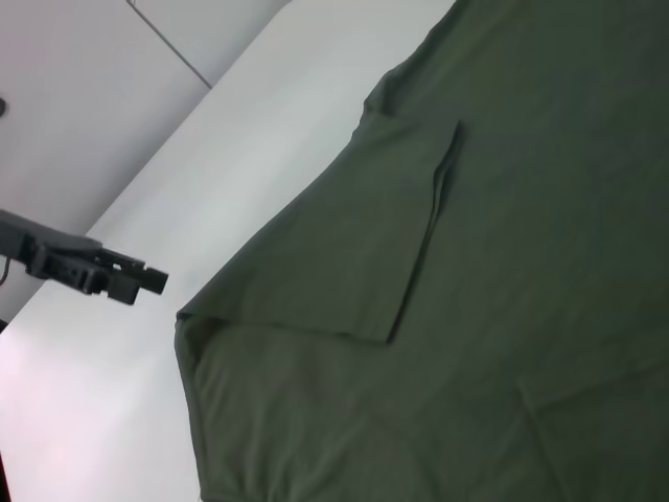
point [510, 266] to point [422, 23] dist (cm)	30.9
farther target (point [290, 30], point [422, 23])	point [290, 30]
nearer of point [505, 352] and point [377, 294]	point [505, 352]
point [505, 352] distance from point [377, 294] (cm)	10.5
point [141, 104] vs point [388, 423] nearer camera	point [388, 423]
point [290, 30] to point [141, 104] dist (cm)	20.1
